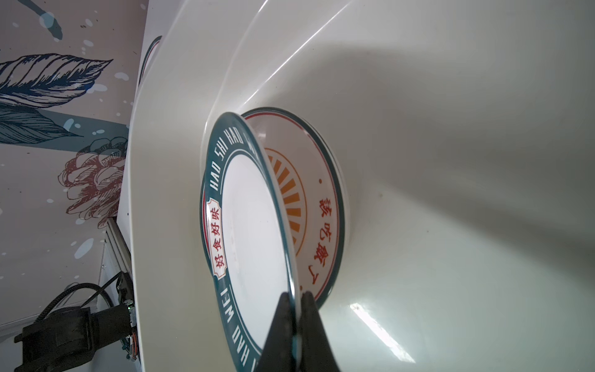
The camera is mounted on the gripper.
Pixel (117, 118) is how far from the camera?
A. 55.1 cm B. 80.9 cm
A
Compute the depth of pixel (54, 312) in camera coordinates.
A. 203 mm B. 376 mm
B
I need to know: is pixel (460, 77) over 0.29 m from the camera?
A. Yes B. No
B
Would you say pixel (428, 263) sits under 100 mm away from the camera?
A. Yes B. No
B
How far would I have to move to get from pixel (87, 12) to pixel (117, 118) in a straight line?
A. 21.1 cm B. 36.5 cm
A
